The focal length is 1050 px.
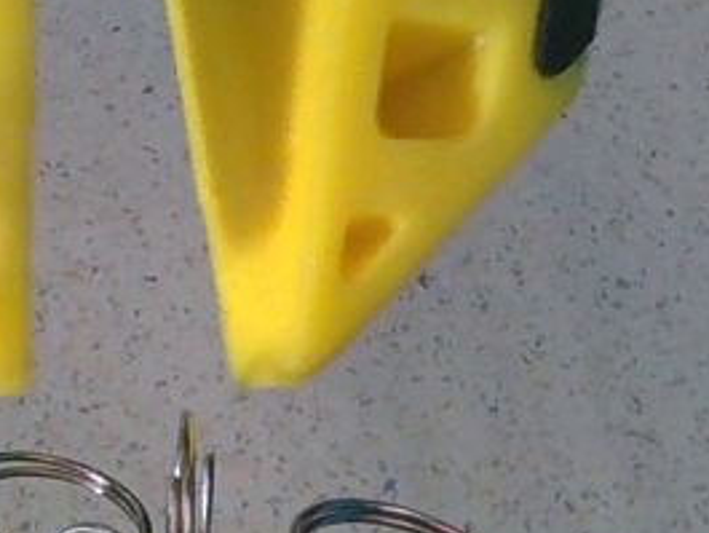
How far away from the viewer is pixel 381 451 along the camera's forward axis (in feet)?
1.08

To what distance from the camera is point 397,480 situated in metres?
0.33

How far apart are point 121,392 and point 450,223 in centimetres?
23.4

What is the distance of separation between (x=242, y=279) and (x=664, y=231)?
0.33 m

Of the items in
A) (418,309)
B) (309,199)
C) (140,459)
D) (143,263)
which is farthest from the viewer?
(418,309)

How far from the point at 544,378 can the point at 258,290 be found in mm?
274

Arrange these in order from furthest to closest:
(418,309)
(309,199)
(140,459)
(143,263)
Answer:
(418,309) → (143,263) → (140,459) → (309,199)

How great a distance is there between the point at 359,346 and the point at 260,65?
9.87 inches

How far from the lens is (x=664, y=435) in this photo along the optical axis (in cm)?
36.4

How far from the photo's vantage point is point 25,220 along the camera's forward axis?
0.251ft

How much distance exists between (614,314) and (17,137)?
0.33 metres

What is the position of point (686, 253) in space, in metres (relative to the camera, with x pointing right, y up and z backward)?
(0.117, 0.005, -0.401)

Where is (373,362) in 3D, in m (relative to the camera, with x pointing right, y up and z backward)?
(0.005, -0.031, -0.342)

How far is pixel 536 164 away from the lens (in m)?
0.40

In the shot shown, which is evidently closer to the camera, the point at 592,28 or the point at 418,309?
the point at 592,28

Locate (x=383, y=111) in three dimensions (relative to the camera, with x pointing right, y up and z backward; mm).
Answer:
(2, 14, -98)

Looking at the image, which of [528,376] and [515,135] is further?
[528,376]

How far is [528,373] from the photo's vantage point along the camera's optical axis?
1.176 ft

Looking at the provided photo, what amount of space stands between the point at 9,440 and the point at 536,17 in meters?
0.24

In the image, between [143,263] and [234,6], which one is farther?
[143,263]

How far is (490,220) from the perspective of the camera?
38.1 cm

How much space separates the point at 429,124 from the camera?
95 millimetres

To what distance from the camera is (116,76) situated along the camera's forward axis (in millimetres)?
359
